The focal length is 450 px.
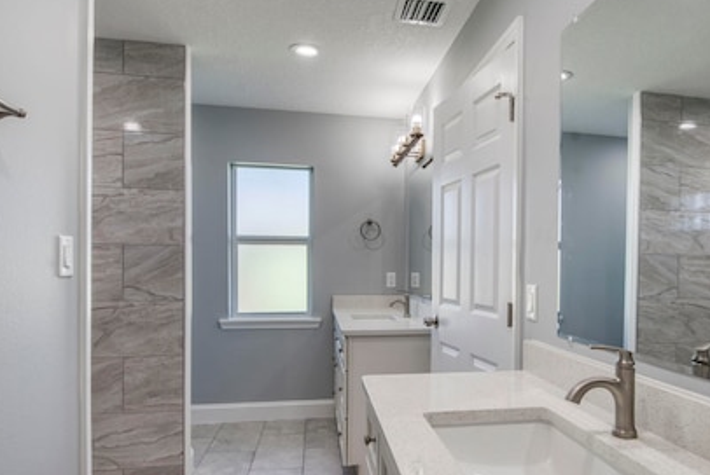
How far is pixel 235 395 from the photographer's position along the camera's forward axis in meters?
3.71

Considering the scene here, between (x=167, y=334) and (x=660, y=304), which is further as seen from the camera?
(x=167, y=334)

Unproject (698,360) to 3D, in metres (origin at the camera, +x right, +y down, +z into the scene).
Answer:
(0.68, 0.25, 0.81)

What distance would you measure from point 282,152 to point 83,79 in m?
2.28

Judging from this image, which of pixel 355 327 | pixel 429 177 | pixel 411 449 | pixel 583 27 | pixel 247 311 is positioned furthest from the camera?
pixel 247 311

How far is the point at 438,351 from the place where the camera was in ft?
7.63

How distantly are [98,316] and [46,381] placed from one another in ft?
4.80

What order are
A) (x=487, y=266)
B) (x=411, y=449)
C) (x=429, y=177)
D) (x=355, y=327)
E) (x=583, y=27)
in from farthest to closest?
(x=429, y=177) > (x=355, y=327) > (x=487, y=266) > (x=583, y=27) > (x=411, y=449)

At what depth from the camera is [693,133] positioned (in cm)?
86

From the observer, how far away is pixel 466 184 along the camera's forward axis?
205 cm

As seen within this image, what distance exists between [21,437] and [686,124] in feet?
5.81

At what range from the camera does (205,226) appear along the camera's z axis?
3805 millimetres

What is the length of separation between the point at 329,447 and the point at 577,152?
2.61m

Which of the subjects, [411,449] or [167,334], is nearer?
[411,449]

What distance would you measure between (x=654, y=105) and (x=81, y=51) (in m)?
1.72

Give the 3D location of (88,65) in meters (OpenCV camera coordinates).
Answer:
(-0.86, -0.56, 1.66)

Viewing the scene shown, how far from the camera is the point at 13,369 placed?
1252mm

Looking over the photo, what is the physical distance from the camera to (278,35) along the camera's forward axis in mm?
2628

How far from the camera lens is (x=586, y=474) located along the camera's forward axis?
2.83 feet

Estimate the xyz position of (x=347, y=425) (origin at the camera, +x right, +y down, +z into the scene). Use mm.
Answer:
(-29, 1070, 2522)

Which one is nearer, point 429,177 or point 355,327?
point 355,327

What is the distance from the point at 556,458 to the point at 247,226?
3285 millimetres

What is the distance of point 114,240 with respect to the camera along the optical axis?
2.80 metres
